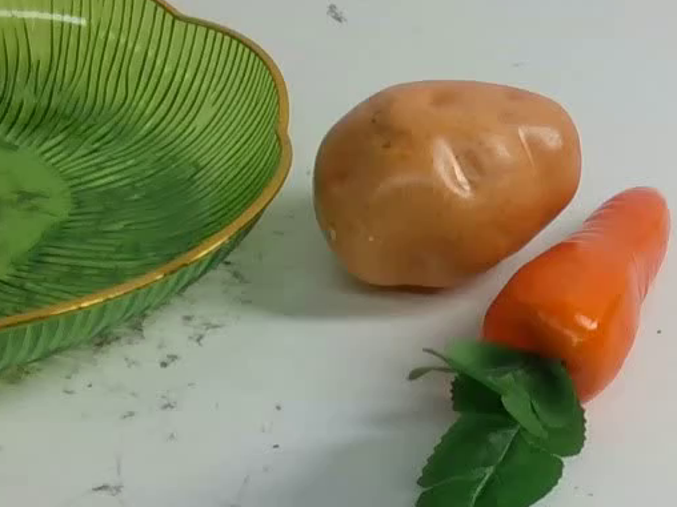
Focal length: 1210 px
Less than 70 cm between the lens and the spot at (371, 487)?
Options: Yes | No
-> Yes
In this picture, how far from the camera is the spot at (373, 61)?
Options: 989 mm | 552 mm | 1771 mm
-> 552 mm
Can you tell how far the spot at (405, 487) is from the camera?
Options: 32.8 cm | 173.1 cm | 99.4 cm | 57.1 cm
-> 32.8 cm
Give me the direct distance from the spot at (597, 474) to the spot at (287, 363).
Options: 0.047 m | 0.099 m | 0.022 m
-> 0.099 m
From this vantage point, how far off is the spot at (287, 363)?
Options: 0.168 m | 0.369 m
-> 0.369 m
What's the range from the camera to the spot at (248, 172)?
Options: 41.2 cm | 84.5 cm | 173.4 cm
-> 41.2 cm
